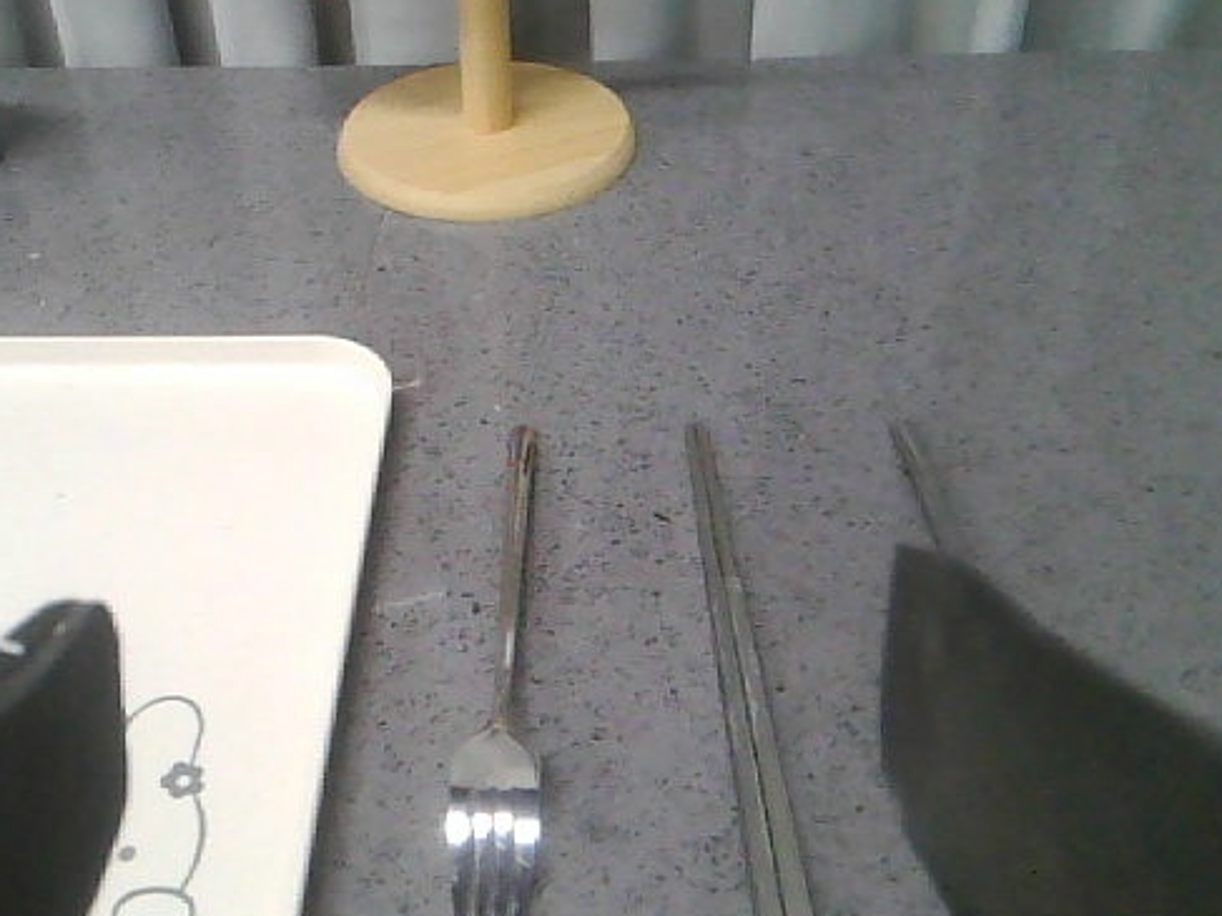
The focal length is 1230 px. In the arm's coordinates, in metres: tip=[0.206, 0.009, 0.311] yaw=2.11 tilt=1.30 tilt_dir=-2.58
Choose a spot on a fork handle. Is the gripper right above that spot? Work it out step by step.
Fork handle: at (525, 440)
Where the gripper would land: below the picture
Offset right in the picture ≈ -0.008 m
Offset up in the picture ≈ 0.262 m
Picture right, in the arm's axes = (cos(yaw), sin(yaw)) = (cos(2.11), sin(2.11)) = (-0.513, 0.858)
Picture up, in the arm's axes = (-sin(yaw), cos(yaw)) = (-0.858, -0.513)
Move = offset right × picture right + offset up × picture up = -0.008 × (-0.513, 0.858) + 0.262 × (-0.858, -0.513) = (-0.221, -0.141) m
New position = tip + move = (0.206, 0.009) + (-0.221, -0.141) = (-0.015, -0.132) m
Length of the move = √((-0.221)² + (-0.141)²) = 0.262 m
Lined up (within 0.02 m)? 0.262 ≥ 0.02, so no
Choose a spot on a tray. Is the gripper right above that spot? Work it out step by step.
Tray: at (184, 483)
Where the gripper would land: below the picture
Offset right in the picture ≈ -0.128 m
Offset up in the picture ≈ 0.246 m
Picture right, in the arm's axes = (cos(yaw), sin(yaw)) = (cos(2.11), sin(2.11)) = (-0.513, 0.858)
Picture up, in the arm's axes = (-sin(yaw), cos(yaw)) = (-0.858, -0.513)
Move = offset right × picture right + offset up × picture up = -0.128 × (-0.513, 0.858) + 0.246 × (-0.858, -0.513) = (-0.145, -0.236) m
New position = tip + move = (0.206, 0.009) + (-0.145, -0.236) = (0.061, -0.227) m
Length of the move = √((-0.145)² + (-0.236)²) = 0.277 m
Lined up (within 0.02 m)? 0.277 ≥ 0.02, so no
